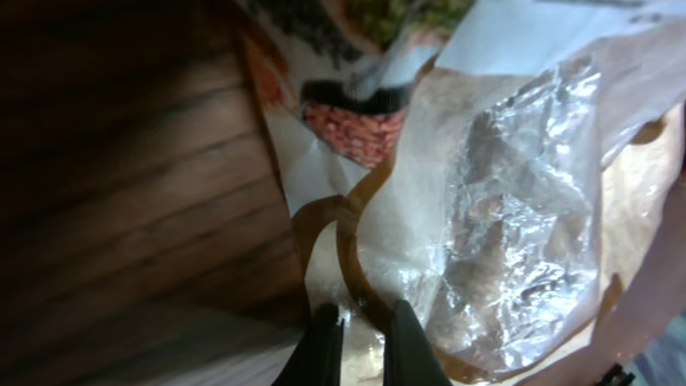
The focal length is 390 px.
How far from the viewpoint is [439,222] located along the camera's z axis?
85mm

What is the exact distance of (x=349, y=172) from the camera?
68 mm

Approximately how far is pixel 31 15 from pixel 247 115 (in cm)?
2.7

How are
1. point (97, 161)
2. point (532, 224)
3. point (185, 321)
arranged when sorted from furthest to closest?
1. point (532, 224)
2. point (185, 321)
3. point (97, 161)

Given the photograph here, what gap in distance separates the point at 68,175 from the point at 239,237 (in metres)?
0.028

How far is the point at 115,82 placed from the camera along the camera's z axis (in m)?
0.047

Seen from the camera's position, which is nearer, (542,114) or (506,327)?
(542,114)

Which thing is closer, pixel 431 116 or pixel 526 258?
pixel 431 116

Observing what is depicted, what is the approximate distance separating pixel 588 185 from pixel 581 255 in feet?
0.072

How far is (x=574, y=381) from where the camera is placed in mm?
335

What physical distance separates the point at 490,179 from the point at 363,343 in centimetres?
5.0

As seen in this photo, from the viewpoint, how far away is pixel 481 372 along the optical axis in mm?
112

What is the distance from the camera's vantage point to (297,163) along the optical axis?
6.6 cm

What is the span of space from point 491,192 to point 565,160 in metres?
0.019

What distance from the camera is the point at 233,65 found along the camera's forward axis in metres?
0.055

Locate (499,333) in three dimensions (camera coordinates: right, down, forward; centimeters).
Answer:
(4.4, 3.9, 10.7)

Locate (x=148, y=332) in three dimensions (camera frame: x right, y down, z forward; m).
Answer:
(-0.034, 0.024, 0.067)

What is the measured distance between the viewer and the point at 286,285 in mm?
81

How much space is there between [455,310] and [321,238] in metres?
0.047

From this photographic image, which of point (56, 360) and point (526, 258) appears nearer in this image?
point (56, 360)

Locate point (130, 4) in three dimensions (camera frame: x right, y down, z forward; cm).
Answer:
(-2.5, -2.2, 4.5)

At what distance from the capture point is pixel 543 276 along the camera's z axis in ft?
0.341

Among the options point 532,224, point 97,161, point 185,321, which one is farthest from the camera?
point 532,224
